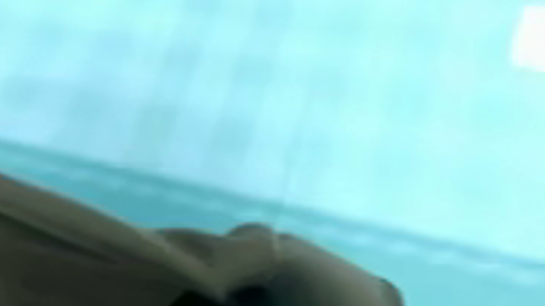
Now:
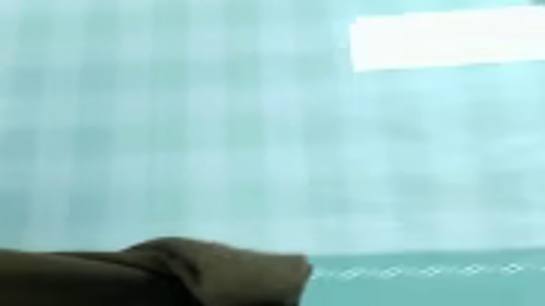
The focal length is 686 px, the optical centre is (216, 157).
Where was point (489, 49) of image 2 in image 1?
out of view
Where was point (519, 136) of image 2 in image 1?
out of view
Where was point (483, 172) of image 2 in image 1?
out of view
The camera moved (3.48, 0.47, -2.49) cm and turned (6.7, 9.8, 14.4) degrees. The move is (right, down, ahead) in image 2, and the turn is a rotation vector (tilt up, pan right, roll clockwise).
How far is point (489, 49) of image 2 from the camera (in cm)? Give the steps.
Match in image 1: out of view, so can't triangulate
Depth by eye ≈ 73.3 cm
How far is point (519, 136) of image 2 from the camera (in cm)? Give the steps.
Match in image 1: out of view, so can't triangulate
Depth by eye ≈ 68.4 cm
